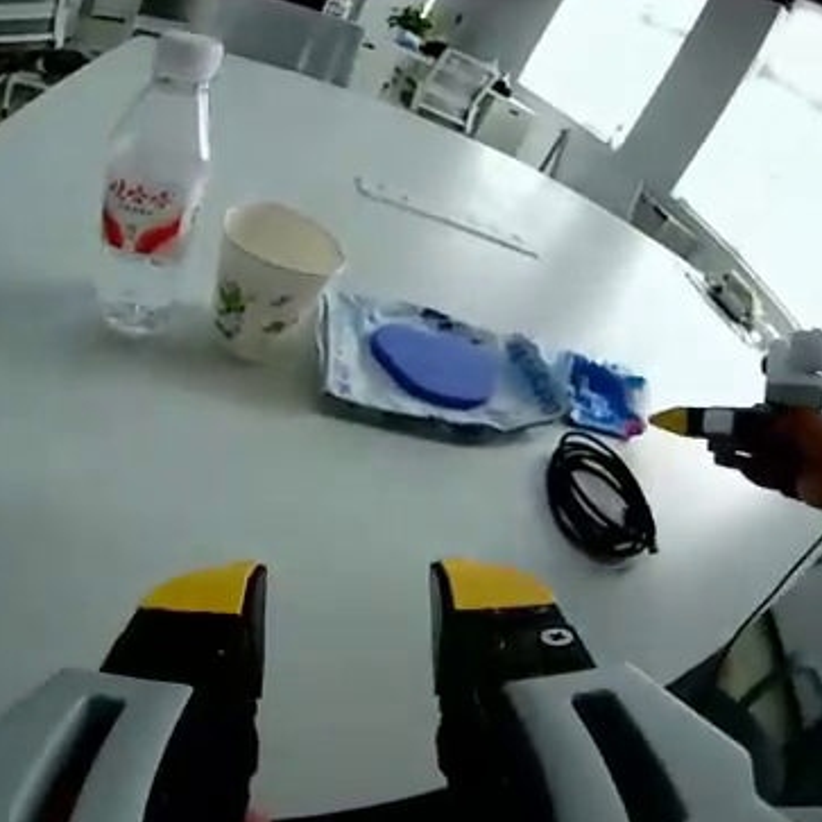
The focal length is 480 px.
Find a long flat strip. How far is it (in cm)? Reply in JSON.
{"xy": [442, 216], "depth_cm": 60.3}
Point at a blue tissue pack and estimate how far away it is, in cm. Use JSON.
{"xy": [605, 397], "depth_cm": 42.7}
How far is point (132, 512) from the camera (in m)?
0.199
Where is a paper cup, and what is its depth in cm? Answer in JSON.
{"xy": [268, 281], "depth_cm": 24.9}
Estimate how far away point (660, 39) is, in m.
2.349
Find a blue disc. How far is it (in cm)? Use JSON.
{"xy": [429, 370], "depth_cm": 34.1}
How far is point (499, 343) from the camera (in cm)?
40.5
